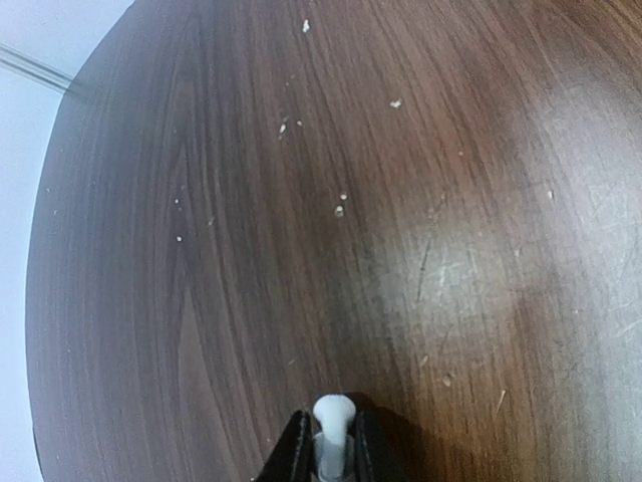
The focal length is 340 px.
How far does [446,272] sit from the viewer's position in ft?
0.31

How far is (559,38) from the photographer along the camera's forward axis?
0.08 meters

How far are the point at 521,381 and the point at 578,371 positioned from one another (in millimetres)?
17

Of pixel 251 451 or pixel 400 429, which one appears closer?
pixel 400 429

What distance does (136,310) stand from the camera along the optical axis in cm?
17.0

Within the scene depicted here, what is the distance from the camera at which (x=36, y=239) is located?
1.136ft

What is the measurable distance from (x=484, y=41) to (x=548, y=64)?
2.5 centimetres

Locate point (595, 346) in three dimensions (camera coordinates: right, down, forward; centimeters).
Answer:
(7.2, 2.6, 6.9)

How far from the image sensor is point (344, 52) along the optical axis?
0.13 m

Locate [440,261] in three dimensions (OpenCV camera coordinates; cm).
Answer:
(3.3, 0.3, 9.6)

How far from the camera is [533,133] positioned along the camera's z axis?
87 millimetres

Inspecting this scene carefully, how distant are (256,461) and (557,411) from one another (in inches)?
4.30

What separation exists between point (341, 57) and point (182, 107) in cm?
11.2

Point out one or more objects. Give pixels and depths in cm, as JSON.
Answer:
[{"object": "white earbud", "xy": [330, 418], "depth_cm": 8.5}]

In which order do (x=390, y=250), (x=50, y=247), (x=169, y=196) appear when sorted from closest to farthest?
(x=390, y=250)
(x=169, y=196)
(x=50, y=247)

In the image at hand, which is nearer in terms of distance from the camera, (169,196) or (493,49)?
(493,49)

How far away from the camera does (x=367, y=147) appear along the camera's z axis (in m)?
0.11

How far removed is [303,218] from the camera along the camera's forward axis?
0.402 ft
